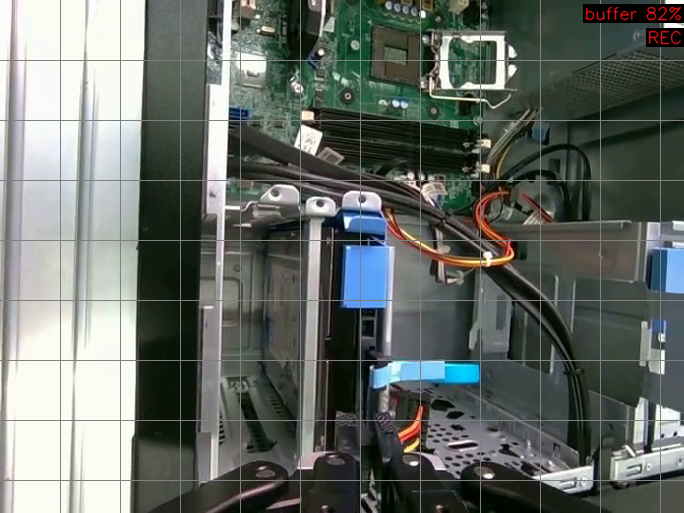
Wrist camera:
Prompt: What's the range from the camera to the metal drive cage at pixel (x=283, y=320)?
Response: About 251 mm from the camera.

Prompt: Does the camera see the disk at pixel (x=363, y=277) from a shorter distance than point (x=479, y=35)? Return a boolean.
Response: true

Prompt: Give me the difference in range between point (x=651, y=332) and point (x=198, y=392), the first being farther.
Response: Roughly 82 mm.

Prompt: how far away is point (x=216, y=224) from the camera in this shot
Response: Roughly 146 mm.

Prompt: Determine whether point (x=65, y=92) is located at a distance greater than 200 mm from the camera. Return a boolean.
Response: true

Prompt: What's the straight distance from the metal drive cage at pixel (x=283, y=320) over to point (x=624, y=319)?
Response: Around 196 mm, point to point.

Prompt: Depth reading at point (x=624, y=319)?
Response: Maybe 239 mm.

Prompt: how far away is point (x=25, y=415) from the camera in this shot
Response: I'd say 274 mm.

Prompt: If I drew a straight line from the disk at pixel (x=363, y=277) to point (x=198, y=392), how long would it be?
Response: Roughly 77 mm.

